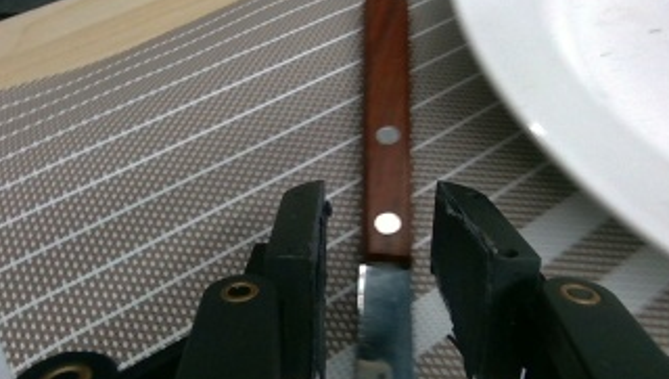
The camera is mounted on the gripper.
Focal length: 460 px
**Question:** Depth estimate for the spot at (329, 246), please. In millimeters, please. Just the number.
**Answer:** 123

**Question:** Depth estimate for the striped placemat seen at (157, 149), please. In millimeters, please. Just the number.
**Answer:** 136

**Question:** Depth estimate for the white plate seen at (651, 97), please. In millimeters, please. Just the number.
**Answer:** 140

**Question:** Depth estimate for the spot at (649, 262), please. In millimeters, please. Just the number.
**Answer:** 122

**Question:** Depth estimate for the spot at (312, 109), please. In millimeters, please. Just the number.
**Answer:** 144

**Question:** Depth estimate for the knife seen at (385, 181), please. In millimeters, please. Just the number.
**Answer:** 121

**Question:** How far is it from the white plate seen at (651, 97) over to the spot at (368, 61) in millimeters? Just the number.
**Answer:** 89

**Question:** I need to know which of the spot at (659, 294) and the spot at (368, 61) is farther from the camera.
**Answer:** spot at (368, 61)

